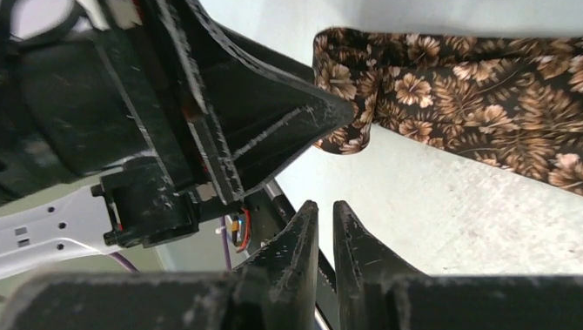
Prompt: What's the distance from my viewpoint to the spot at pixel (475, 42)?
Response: 19.5 centimetres.

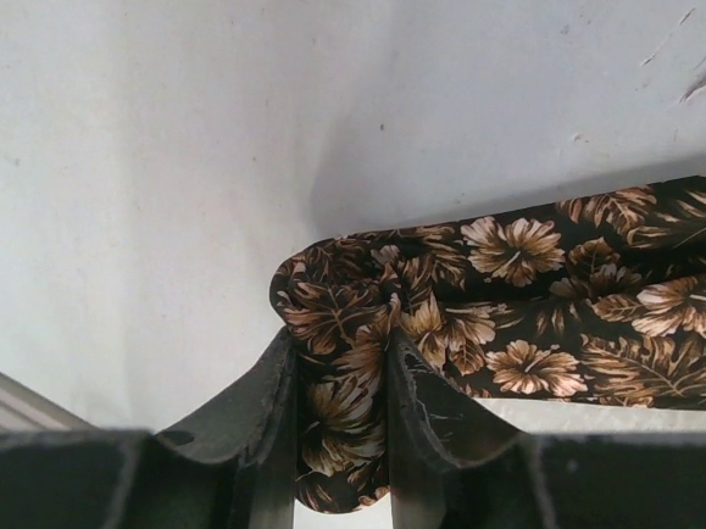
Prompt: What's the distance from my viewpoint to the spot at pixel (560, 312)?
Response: 13.0 centimetres.

